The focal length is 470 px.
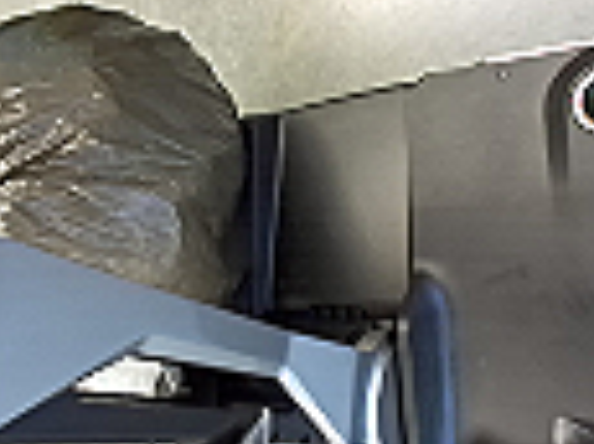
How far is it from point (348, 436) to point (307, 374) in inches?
2.59

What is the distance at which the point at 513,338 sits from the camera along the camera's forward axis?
0.366 metres

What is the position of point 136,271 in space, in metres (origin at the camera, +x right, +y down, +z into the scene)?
(-0.123, 0.038, 0.380)

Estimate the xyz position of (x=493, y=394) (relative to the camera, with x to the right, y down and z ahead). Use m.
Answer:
(0.162, 0.143, 0.370)

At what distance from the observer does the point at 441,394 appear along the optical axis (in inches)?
14.99

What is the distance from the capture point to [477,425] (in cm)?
37.5

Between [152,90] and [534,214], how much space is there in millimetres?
339

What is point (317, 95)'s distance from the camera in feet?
2.607

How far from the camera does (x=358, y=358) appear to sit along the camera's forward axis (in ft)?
1.226

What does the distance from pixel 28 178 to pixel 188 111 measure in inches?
5.36

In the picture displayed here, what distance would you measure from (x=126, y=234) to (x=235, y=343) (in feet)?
0.527

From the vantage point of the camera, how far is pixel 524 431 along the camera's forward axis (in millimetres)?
357

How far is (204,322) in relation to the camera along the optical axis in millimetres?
247

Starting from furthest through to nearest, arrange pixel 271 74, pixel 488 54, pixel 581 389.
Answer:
pixel 271 74 → pixel 488 54 → pixel 581 389

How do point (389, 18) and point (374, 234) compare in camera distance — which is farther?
point (389, 18)

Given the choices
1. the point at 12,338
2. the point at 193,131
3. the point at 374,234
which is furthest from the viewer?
the point at 374,234

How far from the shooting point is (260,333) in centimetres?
28.7

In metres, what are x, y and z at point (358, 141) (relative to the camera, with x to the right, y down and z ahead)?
(0.070, -0.091, 0.521)

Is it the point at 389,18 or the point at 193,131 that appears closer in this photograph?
the point at 193,131

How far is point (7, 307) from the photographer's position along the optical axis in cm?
17.3

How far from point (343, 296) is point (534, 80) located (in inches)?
11.00

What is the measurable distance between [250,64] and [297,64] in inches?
4.04

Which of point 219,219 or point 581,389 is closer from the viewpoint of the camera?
point 581,389
